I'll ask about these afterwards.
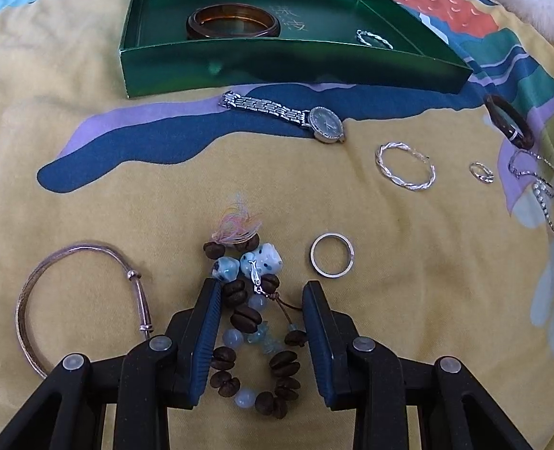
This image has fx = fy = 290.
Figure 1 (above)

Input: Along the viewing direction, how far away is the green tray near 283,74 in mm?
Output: 175 millimetres.
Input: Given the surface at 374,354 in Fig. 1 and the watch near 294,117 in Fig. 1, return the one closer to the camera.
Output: Closer: the surface at 374,354 in Fig. 1
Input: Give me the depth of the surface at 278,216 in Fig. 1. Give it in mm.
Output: I'd estimate 134 millimetres.
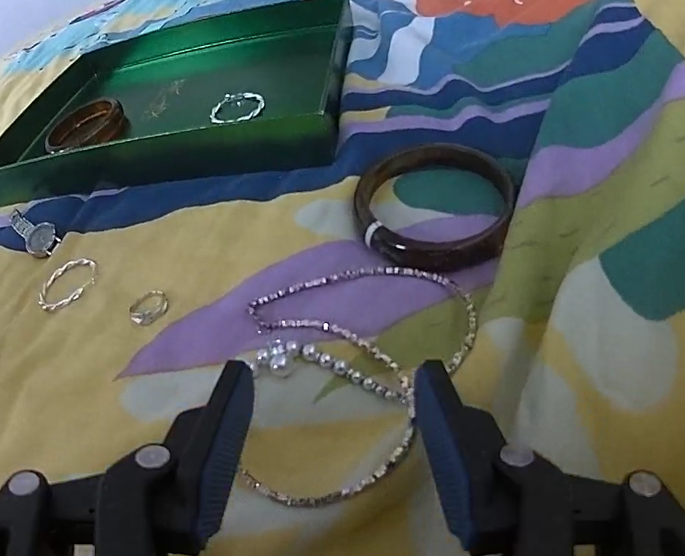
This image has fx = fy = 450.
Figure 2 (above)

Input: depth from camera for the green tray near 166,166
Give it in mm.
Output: The depth is 245 millimetres.
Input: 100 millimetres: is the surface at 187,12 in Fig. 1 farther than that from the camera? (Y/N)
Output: Y
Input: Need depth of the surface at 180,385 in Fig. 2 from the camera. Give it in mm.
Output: Its depth is about 156 millimetres.
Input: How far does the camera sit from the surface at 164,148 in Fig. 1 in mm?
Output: 137 millimetres or so.
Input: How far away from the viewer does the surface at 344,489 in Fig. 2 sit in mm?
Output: I'd say 121 millimetres.
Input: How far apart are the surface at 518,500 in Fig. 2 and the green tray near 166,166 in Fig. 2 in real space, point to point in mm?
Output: 247 millimetres
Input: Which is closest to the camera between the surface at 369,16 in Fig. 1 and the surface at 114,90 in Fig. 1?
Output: The surface at 114,90 in Fig. 1, I think.
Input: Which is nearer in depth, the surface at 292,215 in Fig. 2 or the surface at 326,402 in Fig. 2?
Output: The surface at 326,402 in Fig. 2, by the look of it.
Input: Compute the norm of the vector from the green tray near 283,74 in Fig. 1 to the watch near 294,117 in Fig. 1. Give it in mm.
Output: About 40 millimetres apart.
